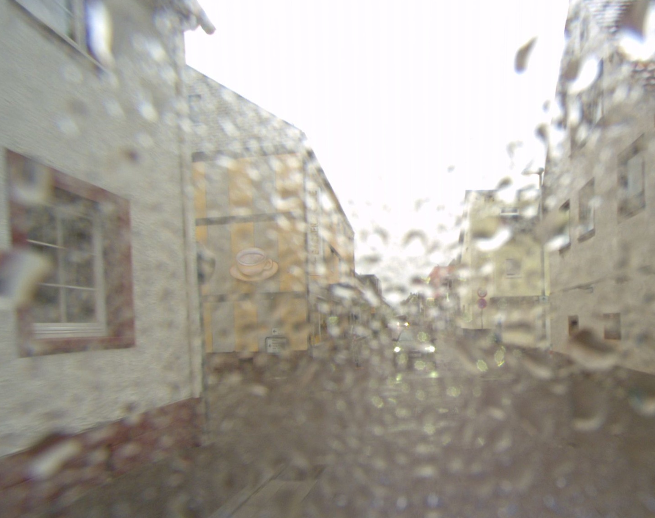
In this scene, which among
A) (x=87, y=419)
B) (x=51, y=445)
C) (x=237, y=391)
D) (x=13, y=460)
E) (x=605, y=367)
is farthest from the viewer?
(x=237, y=391)

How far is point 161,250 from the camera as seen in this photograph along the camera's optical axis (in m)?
5.93

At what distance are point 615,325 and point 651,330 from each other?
1.57 metres

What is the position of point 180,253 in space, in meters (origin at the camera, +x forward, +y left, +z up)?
(6.25, 1.84, 0.01)

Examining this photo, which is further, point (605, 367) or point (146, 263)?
point (605, 367)

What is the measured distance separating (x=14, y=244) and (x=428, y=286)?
6573cm

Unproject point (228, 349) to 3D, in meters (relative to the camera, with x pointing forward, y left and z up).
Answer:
(19.08, 4.04, -3.97)

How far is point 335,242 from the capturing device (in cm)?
2709

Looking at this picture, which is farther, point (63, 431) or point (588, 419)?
point (588, 419)

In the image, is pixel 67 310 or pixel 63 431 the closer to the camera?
pixel 63 431

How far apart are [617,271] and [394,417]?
5.57 metres

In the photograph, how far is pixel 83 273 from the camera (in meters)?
5.01

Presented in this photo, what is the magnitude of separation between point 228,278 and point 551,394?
14.5 metres

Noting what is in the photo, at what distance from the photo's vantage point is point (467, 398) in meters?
8.89

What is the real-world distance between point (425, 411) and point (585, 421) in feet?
10.2

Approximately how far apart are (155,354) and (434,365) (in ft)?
41.8

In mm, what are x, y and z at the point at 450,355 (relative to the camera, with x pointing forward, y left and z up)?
(20575, -6369, -4934)

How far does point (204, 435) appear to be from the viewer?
6282 millimetres

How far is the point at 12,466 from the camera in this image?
3.69m

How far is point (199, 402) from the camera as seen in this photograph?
20.7 feet

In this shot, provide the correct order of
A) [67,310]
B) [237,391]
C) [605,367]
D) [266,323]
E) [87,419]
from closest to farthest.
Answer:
[87,419] < [67,310] < [605,367] < [237,391] < [266,323]

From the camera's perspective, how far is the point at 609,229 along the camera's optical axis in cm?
814

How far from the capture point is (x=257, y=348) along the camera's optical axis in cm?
1858
